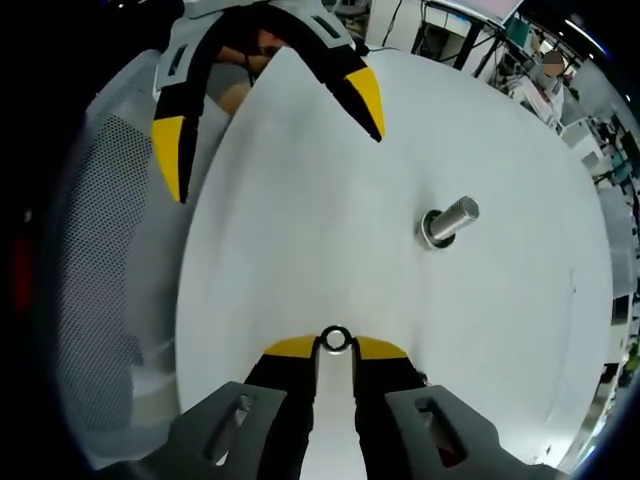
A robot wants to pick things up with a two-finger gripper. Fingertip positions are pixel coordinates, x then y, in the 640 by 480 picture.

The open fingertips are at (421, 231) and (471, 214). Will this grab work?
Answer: Yes

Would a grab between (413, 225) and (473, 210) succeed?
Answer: Yes

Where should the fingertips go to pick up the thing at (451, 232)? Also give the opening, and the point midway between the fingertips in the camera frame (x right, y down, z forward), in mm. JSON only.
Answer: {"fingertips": [[434, 201], [461, 245]], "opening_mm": 41, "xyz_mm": [95, -17, 147]}

